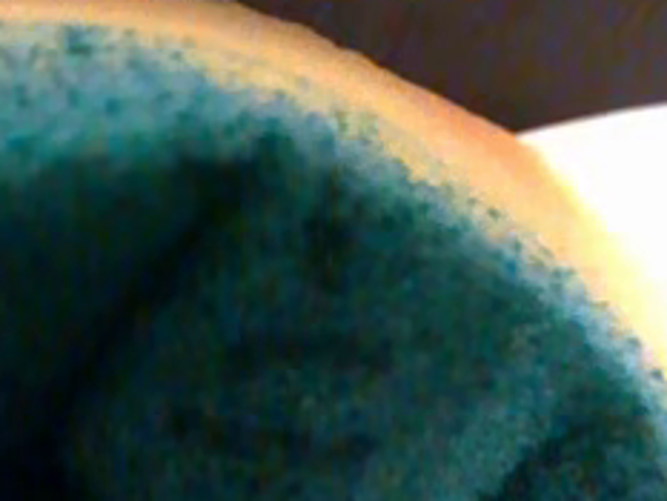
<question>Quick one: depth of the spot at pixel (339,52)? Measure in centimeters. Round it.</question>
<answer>9 centimeters</answer>
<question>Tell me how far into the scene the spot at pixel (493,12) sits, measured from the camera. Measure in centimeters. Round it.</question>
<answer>9 centimeters</answer>
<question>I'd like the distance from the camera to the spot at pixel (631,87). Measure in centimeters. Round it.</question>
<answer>10 centimeters</answer>
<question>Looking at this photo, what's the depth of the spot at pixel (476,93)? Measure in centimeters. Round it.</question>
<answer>10 centimeters</answer>
